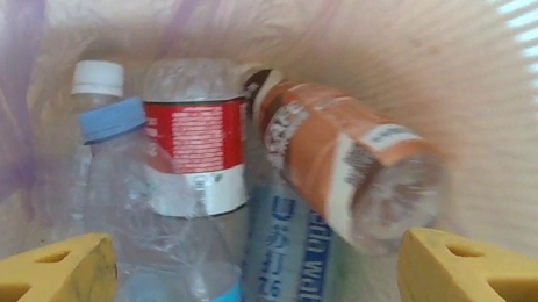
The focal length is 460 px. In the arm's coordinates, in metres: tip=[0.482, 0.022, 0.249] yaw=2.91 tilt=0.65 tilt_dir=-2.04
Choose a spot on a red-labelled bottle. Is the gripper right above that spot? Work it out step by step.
Red-labelled bottle: at (192, 143)
Where the gripper would land: (207, 201)
Gap right in the picture ≈ -0.008 m
Gap up in the picture ≈ 0.032 m
Picture right, in the arm's axes = (cos(yaw), sin(yaw)) = (cos(2.91), sin(2.91)) = (-0.973, 0.230)
Picture up, in the arm's axes = (-sin(yaw), cos(yaw)) = (-0.230, -0.973)
Move = gap right · picture right + gap up · picture up = -0.008 · (-0.973, 0.230) + 0.032 · (-0.230, -0.973) = (0.000, -0.033) m
Target = tip + move = (0.482, 0.022) + (0.000, -0.033) = (0.482, -0.011) m
Distance to move = √(0.000² + (-0.033)²) = 0.033 m
Lined up (within 0.02 m)? 0.033 ≥ 0.02, so no
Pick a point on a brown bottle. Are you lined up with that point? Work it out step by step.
Brown bottle: at (345, 166)
Where the gripper would land: (207, 201)
Gap right in the picture ≈ 0.054 m
Gap up in the picture ≈ 0.018 m
Picture right, in the arm's axes = (cos(yaw), sin(yaw)) = (cos(2.91), sin(2.91)) = (-0.973, 0.230)
Picture up, in the arm's axes = (-sin(yaw), cos(yaw)) = (-0.230, -0.973)
Move = gap right · picture right + gap up · picture up = 0.054 · (-0.973, 0.230) + 0.018 · (-0.230, -0.973) = (-0.057, -0.005) m
Target = tip + move = (0.482, 0.022) + (-0.057, -0.005) = (0.425, 0.017) m
Distance to move = √((-0.057)² + (-0.005)²) = 0.057 m
Lined up (within 0.02 m)? 0.057 ≥ 0.02, so no
